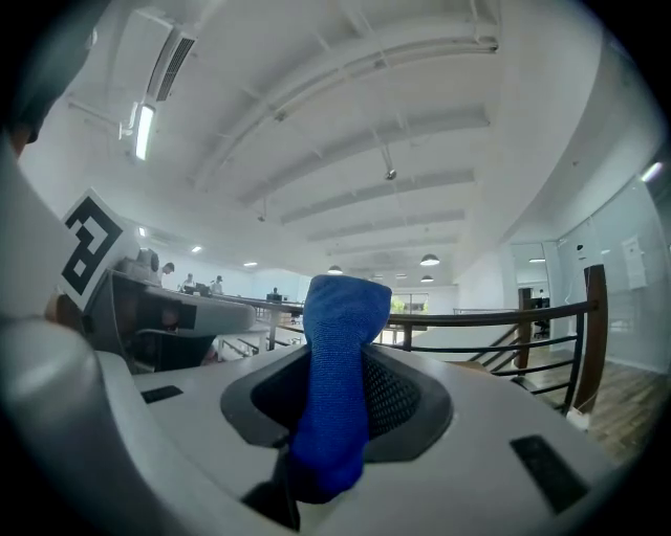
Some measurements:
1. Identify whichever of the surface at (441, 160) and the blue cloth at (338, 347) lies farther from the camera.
surface at (441, 160)
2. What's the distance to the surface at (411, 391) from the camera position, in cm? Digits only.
5.4
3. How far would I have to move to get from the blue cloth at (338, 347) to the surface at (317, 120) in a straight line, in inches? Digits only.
113.7
